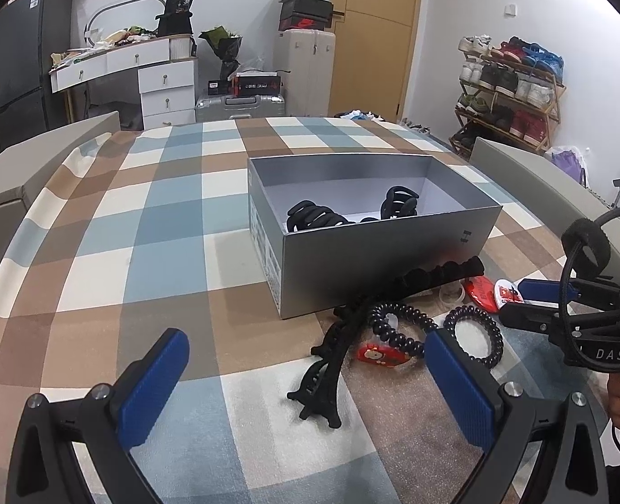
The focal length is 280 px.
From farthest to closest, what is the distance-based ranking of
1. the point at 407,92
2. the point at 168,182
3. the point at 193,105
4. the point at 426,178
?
the point at 407,92 → the point at 193,105 → the point at 168,182 → the point at 426,178

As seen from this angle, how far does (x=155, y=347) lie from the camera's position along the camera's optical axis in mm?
84

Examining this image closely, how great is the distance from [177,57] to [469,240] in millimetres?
1689

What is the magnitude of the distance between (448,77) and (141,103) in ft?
7.029

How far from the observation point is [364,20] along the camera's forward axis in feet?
5.200

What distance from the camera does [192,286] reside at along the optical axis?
176 mm

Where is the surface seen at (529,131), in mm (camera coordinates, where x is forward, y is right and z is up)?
(984, 1119, 613)

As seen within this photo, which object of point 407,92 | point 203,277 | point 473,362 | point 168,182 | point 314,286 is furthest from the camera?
point 407,92

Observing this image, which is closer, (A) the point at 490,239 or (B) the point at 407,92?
(A) the point at 490,239

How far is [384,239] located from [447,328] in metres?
0.075

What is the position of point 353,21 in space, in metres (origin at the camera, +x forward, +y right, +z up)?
(1.575, 0.339, 1.779)

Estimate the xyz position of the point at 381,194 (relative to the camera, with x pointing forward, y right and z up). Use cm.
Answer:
(24.7, 6.6, 5.3)

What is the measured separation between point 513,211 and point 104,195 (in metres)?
0.550

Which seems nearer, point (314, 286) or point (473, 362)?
point (473, 362)

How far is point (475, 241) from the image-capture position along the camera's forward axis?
0.637 ft

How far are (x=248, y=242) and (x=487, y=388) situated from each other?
0.190 m

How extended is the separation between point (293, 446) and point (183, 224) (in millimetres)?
197

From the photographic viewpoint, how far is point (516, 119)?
3.404 feet

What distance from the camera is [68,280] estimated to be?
16.0 centimetres

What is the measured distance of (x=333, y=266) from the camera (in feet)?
0.492

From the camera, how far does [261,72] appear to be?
1.231 meters

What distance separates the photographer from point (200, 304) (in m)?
0.167
